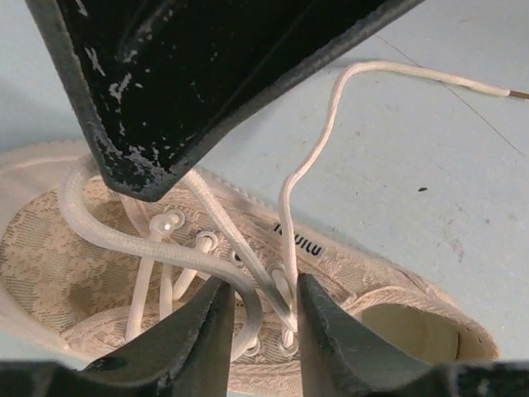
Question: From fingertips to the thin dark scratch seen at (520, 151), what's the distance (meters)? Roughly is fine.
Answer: Approximately 0.21 metres.

